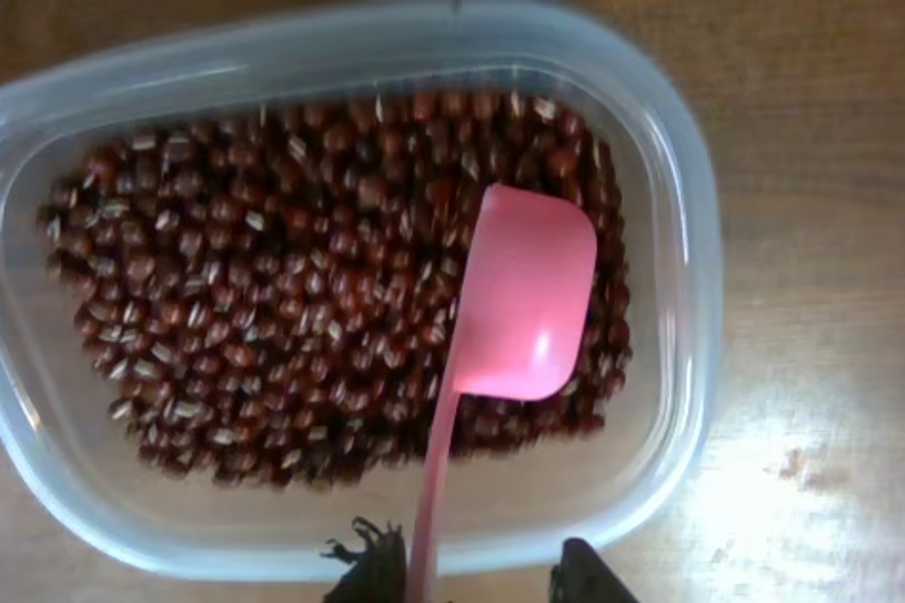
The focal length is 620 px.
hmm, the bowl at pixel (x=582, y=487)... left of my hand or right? My answer: right.
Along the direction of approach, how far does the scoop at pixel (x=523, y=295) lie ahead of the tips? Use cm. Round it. Around 5 centimetres to go.
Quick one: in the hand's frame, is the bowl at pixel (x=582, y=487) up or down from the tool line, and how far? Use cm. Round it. Shift 7 centimetres down.
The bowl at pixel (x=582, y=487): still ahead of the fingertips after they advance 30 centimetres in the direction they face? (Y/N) N
